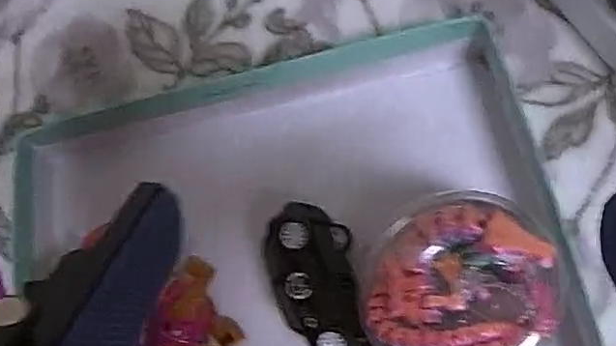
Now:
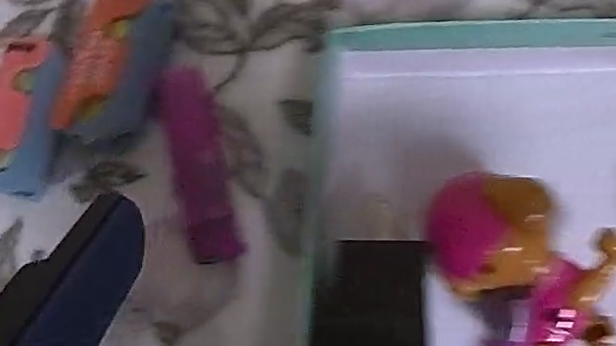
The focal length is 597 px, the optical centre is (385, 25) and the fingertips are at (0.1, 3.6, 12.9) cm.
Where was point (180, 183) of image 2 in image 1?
out of view
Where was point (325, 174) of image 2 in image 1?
[27, 240]
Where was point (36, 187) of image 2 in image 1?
out of view
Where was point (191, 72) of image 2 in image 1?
out of view
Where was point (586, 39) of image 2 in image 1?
[198, 100]
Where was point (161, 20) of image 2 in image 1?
out of view
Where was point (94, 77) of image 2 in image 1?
out of view
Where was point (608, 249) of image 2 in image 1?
[195, 272]
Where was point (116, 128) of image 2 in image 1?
out of view
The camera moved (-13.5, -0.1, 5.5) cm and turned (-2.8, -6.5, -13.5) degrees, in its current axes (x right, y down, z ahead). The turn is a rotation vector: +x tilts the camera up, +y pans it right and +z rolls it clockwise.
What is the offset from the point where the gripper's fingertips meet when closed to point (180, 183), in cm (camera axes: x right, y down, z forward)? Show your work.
In image 1: out of view, so can't triangulate
Estimated depth ~ 21.1 cm
Right of the camera ~ -7.7 cm
Down from the camera ~ 6.0 cm
Offset = (right, down, depth) - fingertips = (-7.7, 6.0, 21.1) - (0.1, 3.6, 12.9) = (-7.8, 2.4, 8.2) cm
Between the fingers? no
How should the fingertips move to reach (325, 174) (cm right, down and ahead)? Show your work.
In image 1: (27, 240)
Lens distortion: too large to triangulate
Estimated depth ~ 19.3 cm
Right of the camera ~ -2.0 cm
Down from the camera ~ 5.0 cm
Offset = (right, down, depth) - fingertips = (-2.0, 5.0, 19.3) - (0.1, 3.6, 12.9) = (-2.1, 1.4, 6.4) cm
Between the fingers? no
